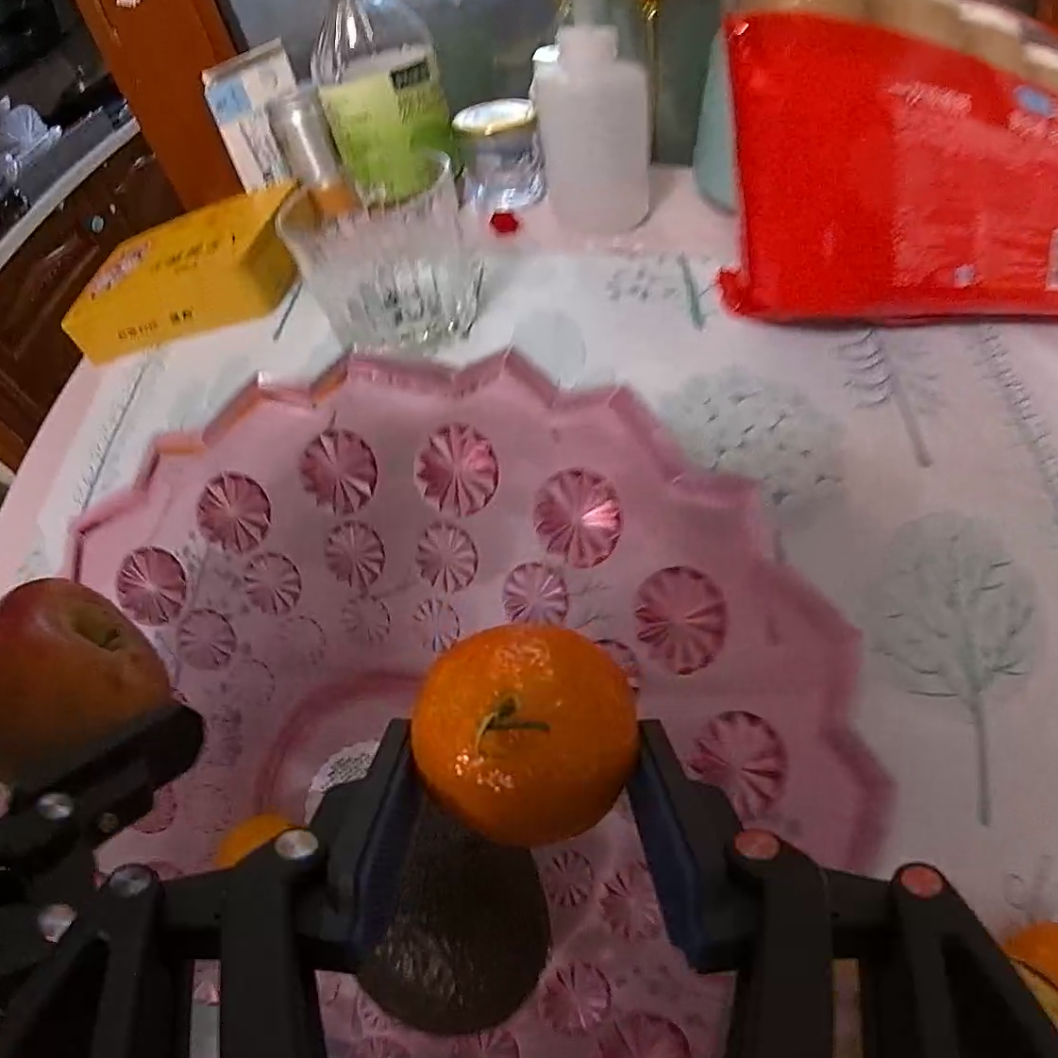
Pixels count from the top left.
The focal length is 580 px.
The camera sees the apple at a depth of four inches.
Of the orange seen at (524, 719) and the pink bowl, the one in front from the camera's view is the orange.
